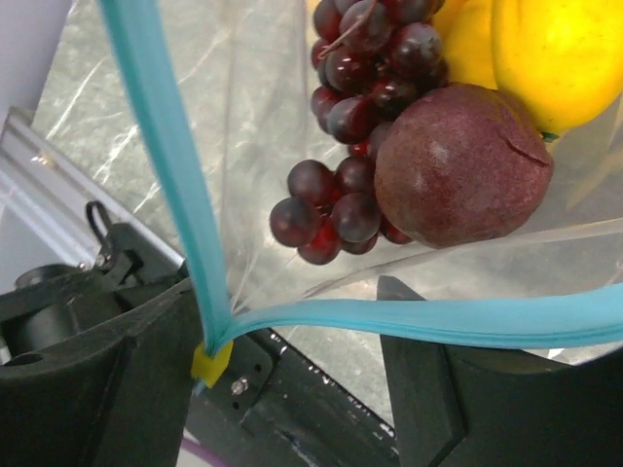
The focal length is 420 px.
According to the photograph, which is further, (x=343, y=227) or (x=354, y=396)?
(x=354, y=396)

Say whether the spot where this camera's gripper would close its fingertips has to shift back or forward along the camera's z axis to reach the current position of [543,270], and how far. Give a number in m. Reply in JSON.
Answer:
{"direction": "forward", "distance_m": 0.100}

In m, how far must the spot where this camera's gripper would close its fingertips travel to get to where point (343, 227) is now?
0.04

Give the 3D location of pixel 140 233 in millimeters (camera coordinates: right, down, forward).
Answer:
(-155, -1, 381)

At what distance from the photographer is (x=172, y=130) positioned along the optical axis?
0.285 feet

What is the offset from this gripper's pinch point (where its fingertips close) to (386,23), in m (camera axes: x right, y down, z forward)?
(0.035, -0.099, 0.012)

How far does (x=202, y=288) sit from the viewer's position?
0.11m

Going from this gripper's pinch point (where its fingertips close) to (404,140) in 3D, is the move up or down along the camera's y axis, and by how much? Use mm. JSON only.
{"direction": "up", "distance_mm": 49}

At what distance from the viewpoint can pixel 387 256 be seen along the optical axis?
0.935ft

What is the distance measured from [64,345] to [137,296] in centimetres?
23.1

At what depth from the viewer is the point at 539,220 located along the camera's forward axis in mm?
248

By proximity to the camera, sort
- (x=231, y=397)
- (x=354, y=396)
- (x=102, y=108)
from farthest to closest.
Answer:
(x=102, y=108) > (x=231, y=397) > (x=354, y=396)

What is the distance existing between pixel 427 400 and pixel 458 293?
0.19 m

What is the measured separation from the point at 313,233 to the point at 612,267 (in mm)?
175

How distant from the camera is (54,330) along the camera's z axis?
0.23 m

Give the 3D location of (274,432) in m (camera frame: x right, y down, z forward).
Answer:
(-0.029, 0.155, 0.329)

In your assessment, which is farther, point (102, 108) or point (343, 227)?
point (102, 108)

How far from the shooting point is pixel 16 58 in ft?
1.38

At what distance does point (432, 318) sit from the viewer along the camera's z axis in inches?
3.78

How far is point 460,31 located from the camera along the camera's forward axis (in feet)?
0.54

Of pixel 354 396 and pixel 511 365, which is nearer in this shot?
pixel 511 365

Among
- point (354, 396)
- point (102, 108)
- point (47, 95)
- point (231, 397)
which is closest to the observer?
point (354, 396)

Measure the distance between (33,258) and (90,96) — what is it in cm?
18.3

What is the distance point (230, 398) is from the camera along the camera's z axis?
339 millimetres

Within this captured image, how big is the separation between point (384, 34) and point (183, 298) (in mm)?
123

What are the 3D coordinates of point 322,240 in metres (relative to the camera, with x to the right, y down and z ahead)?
(0.005, 0.003, 0.190)

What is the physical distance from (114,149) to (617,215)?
394mm
